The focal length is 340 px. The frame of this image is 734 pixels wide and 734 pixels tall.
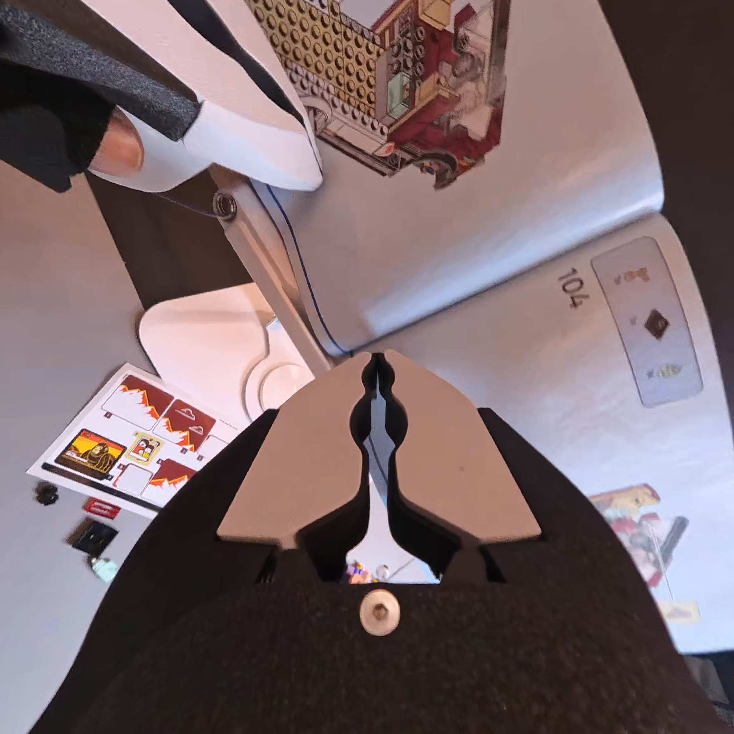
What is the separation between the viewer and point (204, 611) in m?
0.05

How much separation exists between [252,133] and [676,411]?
0.16 m

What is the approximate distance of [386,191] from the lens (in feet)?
0.41

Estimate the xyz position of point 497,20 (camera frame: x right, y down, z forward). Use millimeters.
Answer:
(39, -102, 100)

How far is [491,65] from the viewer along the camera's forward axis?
104 mm

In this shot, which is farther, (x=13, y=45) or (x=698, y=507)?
(x=698, y=507)

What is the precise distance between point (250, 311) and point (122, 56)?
248 mm

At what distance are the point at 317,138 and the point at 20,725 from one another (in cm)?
31.3

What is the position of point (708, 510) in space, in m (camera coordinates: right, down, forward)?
(0.130, 0.055, 0.121)

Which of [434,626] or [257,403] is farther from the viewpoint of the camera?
[257,403]

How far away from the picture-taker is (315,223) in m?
0.14

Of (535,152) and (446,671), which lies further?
(535,152)

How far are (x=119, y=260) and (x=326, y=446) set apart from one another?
0.898 feet

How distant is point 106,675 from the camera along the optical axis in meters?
0.05

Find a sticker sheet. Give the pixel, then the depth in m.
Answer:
[122, 436], 0.233 m

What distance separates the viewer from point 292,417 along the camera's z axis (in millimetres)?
93

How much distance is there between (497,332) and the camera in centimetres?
12.3

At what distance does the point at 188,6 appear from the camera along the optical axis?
9.9 centimetres

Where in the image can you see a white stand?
(213, 336)
